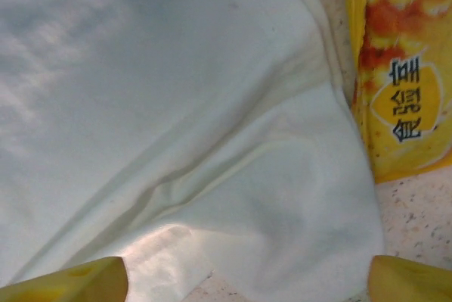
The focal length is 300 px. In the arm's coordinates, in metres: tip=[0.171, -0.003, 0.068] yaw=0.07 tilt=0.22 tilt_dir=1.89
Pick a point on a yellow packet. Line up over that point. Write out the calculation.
Yellow packet: pixel (408, 53)
Where the gripper would land: (252, 201)
Gap right in the image ≈ 0.058 m
Gap up in the image ≈ 0.067 m
Image right, in the arm's axes = (cos(yaw), sin(yaw)) = (cos(0.07), sin(0.07)) = (0.998, 0.070)
Image up, in the arm's axes = (-sin(yaw), cos(yaw)) = (-0.070, 0.998)
Move = gap right × image right + gap up × image up = 0.058 × (0.998, 0.070) + 0.067 × (-0.070, 0.998) = (0.053, 0.071) m
Goal = tip + move = (0.171, -0.003) + (0.053, 0.071) = (0.224, 0.068) m
Length of the move = √(0.053² + 0.071²) = 0.089 m
Already lined up (within 0.02 m)? 0.089 ≥ 0.02, so no
